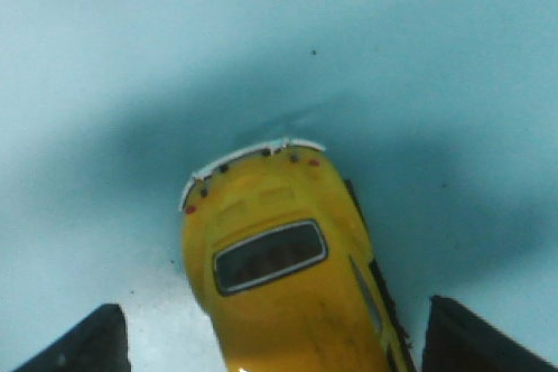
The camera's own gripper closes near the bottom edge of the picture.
What planar move lines the claw up with the yellow beetle, no forward motion? Answer in inches.
0.1 inches to the right / 0.7 inches up
